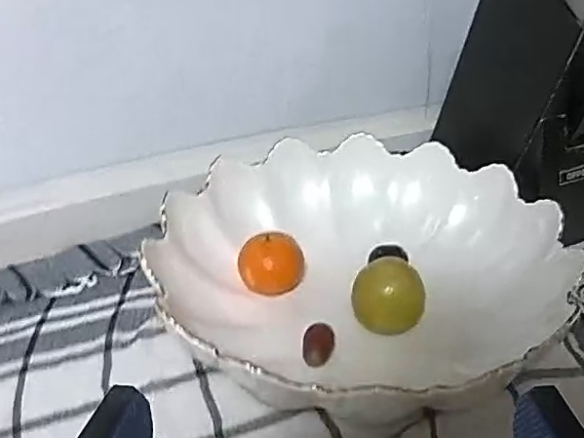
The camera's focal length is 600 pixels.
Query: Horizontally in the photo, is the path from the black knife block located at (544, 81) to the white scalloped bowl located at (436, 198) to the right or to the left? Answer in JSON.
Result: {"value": "left"}
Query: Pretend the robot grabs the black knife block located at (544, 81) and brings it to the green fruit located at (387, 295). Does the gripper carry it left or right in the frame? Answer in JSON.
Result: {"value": "left"}
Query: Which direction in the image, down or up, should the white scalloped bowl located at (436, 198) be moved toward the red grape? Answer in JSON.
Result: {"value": "down"}
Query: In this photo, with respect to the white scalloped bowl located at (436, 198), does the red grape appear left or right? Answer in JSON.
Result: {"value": "left"}
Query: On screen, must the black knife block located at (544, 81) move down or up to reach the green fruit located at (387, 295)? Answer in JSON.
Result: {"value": "down"}
